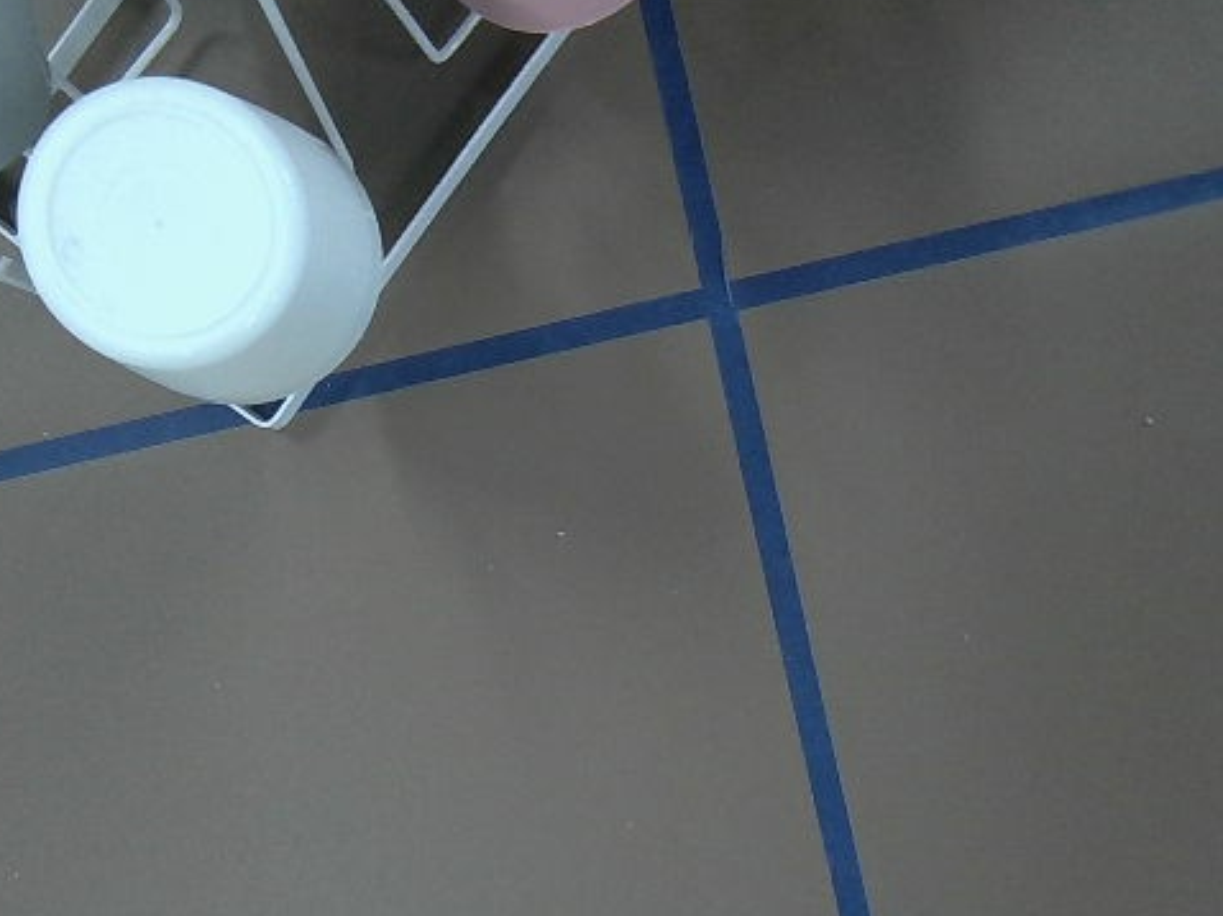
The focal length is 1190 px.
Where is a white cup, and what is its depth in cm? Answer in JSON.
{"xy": [195, 236], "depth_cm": 23.1}
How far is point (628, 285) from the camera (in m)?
0.386
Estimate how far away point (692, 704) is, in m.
0.390
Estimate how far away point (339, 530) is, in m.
0.394
